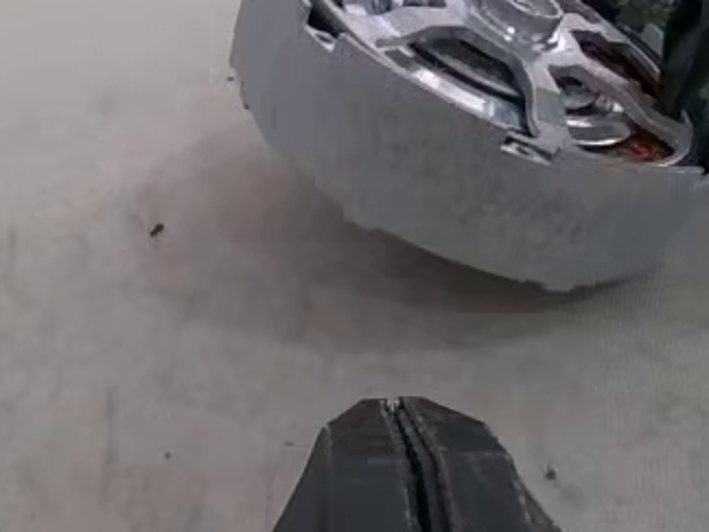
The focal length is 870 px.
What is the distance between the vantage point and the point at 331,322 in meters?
0.134

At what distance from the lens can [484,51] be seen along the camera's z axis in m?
0.130

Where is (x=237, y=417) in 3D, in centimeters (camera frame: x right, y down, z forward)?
(-1.6, 2.1, 11.9)

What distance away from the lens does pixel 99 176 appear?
0.172 m

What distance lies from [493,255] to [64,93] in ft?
0.411

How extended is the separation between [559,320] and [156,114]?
0.337 feet

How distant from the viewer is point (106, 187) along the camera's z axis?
0.168 meters

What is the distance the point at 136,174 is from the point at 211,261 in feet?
0.115

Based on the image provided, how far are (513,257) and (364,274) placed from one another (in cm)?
3.1

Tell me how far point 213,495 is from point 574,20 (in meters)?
0.098

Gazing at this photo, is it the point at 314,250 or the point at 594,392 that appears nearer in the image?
the point at 594,392

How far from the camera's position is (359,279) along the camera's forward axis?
0.142 metres

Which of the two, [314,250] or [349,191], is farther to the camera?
[314,250]

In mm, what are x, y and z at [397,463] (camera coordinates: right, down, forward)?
(4, 17, 73)

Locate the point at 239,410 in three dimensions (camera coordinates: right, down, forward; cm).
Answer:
(-1.6, 2.0, 12.0)

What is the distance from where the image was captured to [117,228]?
157 mm

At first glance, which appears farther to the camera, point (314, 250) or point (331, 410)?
point (314, 250)

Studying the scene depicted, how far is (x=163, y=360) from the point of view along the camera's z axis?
0.129m

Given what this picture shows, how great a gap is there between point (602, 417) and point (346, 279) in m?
0.047

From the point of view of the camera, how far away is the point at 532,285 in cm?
13.8

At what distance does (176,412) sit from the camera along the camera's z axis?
120 mm
